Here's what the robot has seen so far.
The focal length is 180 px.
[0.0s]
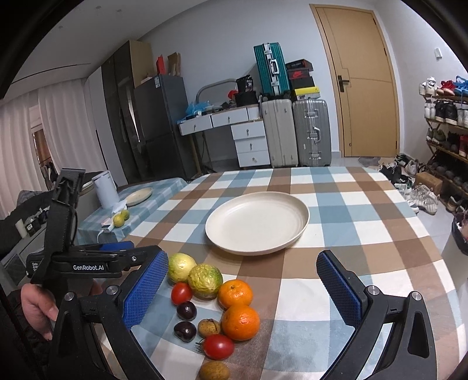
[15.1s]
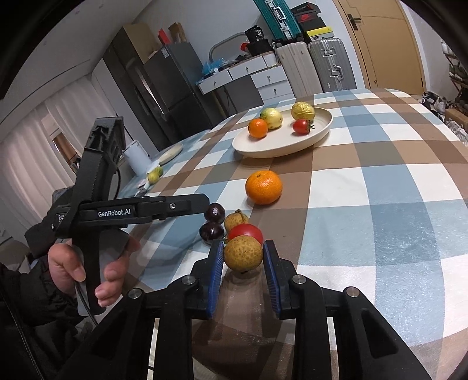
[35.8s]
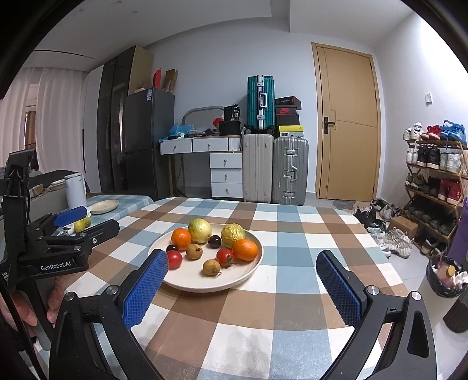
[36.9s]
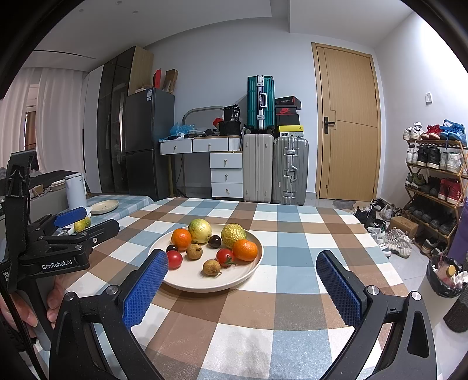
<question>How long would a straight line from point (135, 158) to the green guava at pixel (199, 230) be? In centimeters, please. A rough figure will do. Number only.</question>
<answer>217</answer>
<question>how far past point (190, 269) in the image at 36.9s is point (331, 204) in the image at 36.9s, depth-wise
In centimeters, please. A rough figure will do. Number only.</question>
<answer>175</answer>
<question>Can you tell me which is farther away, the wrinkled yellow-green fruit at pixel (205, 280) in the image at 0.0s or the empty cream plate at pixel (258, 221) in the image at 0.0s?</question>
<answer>empty cream plate</answer>
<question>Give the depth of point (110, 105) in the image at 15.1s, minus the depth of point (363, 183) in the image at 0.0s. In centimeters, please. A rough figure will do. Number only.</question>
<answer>189</answer>
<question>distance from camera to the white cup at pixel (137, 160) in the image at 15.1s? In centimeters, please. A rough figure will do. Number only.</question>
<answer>104</answer>
